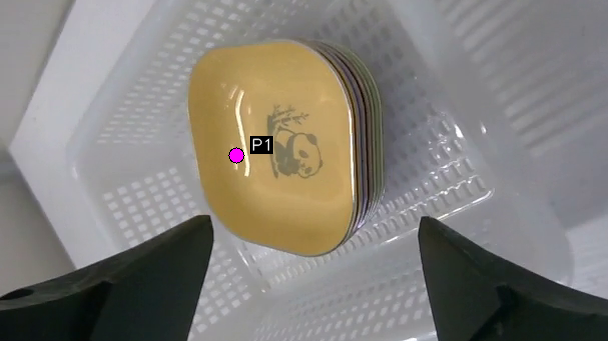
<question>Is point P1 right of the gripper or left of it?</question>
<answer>Left.</answer>
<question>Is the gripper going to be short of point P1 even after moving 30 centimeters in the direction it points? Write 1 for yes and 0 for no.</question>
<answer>0</answer>
